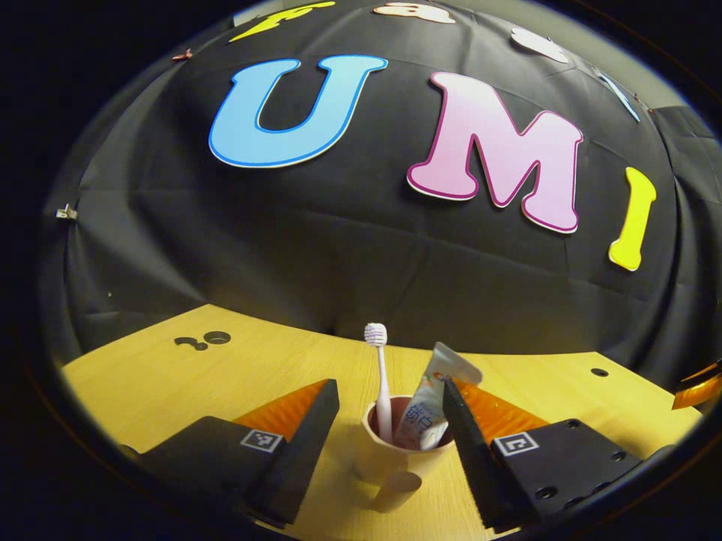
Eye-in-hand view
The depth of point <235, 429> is 69 mm.
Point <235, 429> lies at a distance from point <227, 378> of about 249 mm.
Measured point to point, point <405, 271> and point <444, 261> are 67 mm apart.
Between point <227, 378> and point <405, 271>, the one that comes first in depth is point <227, 378>.
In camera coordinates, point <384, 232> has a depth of 377 mm.
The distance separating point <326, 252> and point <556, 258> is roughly 429 mm.
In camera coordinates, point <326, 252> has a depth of 402 mm.
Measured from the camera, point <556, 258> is 345 mm away.
